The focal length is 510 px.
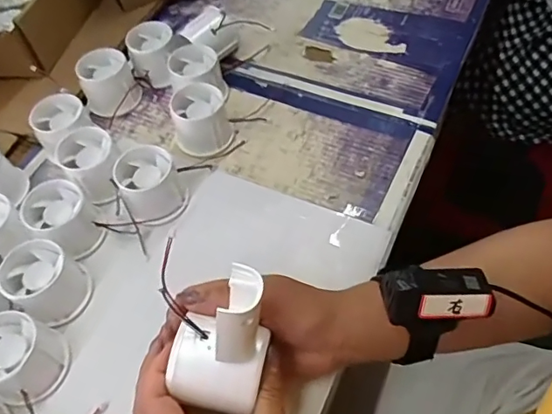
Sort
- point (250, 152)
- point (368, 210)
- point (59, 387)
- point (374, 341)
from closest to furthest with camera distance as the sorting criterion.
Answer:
point (374, 341) < point (59, 387) < point (368, 210) < point (250, 152)

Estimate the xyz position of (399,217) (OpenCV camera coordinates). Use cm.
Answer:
(11.1, 1.0, 45.3)

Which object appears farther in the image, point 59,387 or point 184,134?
point 184,134

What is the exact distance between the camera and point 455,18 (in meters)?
0.601

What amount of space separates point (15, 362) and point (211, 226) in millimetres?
181

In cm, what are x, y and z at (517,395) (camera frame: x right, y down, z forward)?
(21.8, 17.0, 46.1)

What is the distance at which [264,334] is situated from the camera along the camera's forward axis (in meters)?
0.337

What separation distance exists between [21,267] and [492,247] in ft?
1.214

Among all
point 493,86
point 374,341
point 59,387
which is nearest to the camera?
point 374,341

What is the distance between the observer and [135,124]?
54.0 centimetres

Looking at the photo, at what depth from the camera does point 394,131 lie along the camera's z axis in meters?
0.505

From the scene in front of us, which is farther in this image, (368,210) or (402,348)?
(368,210)

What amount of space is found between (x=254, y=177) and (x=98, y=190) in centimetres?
14.6

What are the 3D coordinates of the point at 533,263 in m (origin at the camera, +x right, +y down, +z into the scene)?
(0.193, 0.042, 0.379)

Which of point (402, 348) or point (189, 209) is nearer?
point (402, 348)

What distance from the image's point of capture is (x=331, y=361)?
35.9 cm

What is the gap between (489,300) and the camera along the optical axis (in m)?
0.327

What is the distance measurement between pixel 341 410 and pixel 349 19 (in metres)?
0.446

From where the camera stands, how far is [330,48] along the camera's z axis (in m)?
0.587

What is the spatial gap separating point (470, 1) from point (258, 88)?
0.973ft

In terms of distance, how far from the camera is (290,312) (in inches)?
13.44

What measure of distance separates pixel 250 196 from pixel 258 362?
0.603ft

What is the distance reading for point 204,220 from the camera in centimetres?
45.9
